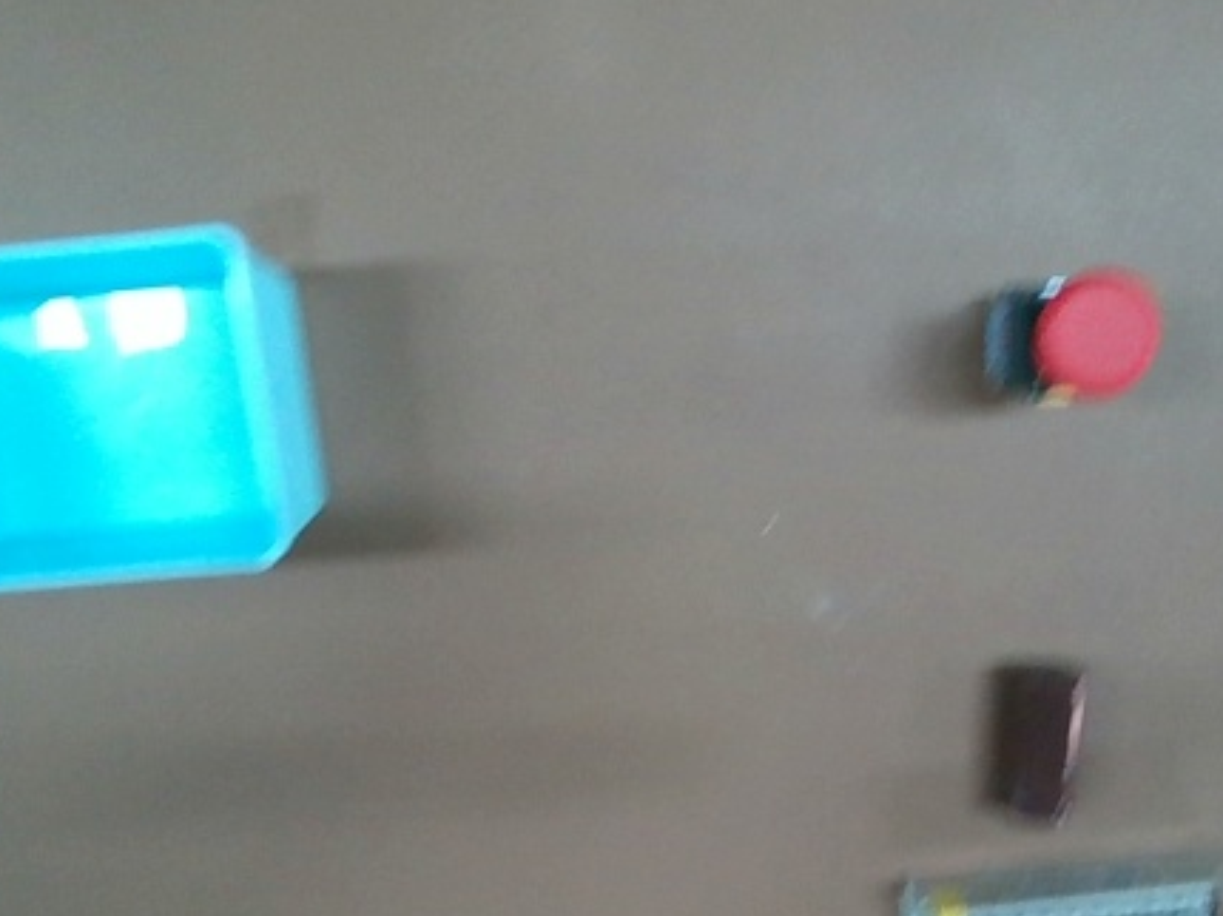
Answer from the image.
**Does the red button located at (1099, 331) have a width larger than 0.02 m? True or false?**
True.

